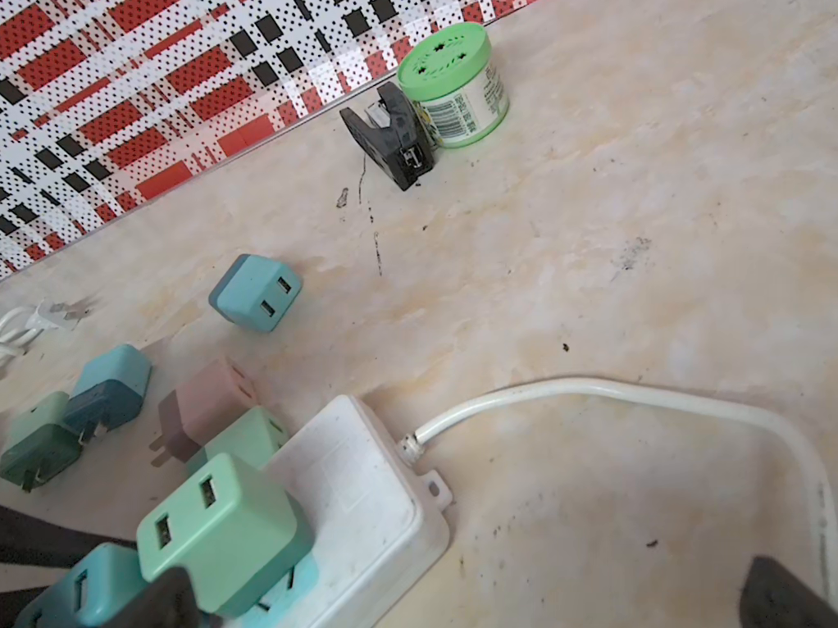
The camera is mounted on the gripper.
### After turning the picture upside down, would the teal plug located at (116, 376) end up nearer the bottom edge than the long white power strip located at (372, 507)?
Yes.

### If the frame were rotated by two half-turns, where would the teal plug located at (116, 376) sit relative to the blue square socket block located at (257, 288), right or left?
Left.

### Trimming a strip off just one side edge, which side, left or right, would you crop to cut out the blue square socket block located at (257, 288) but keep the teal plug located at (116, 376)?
Right.

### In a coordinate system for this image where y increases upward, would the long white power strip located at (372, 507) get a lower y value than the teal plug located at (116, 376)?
Yes.

